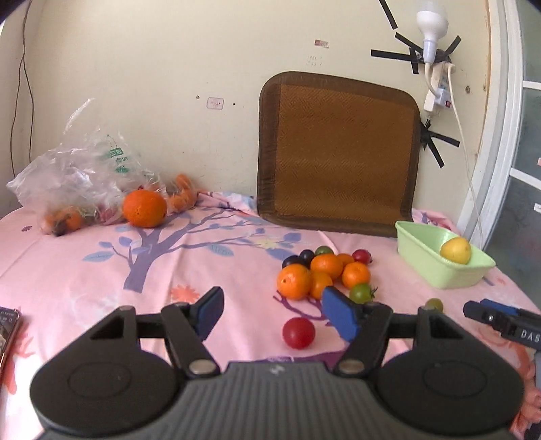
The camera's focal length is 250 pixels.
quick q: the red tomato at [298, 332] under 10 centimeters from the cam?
nope
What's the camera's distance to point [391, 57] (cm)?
43.5 centimeters
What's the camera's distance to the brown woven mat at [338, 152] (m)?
0.512 meters
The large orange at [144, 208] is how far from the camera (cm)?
34.7 centimeters
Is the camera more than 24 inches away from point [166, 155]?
nope
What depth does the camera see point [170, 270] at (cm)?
28.0 centimeters
